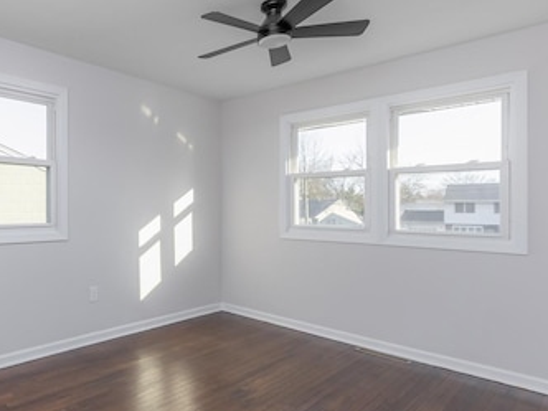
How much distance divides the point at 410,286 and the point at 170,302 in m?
2.41

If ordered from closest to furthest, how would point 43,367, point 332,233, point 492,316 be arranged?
point 43,367 → point 492,316 → point 332,233

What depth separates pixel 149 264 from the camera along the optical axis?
4436 mm

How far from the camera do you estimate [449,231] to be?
158 inches

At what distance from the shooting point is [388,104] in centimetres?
430

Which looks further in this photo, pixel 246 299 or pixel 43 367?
pixel 246 299

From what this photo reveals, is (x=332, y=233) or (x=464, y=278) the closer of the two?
(x=464, y=278)

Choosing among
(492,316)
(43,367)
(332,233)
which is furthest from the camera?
(332,233)

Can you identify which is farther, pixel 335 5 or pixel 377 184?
pixel 377 184

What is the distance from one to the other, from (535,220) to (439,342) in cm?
116

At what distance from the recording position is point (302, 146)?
4980mm

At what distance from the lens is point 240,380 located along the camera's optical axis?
10.4ft

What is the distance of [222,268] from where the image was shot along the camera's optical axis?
5.41 meters

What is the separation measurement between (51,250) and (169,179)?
1.61 metres

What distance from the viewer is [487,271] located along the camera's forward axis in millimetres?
3765

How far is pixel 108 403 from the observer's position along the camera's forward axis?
8.45ft

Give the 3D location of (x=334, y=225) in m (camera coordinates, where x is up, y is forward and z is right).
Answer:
(-0.23, 4.65, 0.56)

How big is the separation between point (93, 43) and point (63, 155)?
957 millimetres

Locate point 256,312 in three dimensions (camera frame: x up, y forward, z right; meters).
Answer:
(-1.27, 5.06, -0.23)

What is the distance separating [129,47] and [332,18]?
1.58 meters

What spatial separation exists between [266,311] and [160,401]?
2382mm

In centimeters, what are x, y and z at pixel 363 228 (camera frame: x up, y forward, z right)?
(-25, 445, 80)

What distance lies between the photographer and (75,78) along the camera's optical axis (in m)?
3.78
